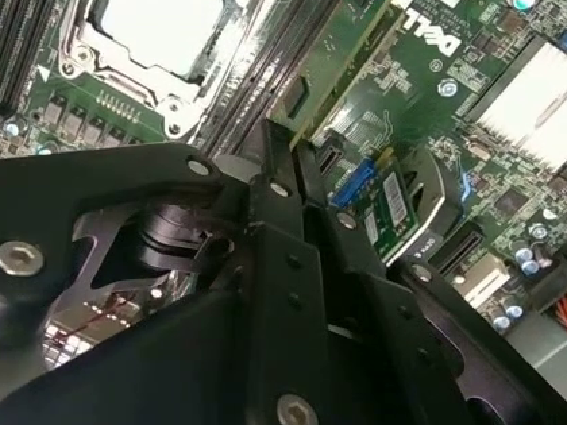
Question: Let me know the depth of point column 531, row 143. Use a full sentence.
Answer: The camera is separated from point column 531, row 143 by 23.2 centimeters.

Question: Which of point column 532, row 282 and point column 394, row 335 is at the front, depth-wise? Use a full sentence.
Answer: Depth-wise, of point column 532, row 282 and point column 394, row 335, the nearer is point column 394, row 335.

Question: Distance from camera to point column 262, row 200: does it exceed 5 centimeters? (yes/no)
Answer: Yes.

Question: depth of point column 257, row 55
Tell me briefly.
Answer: Point column 257, row 55 is at a depth of 22.9 centimeters.

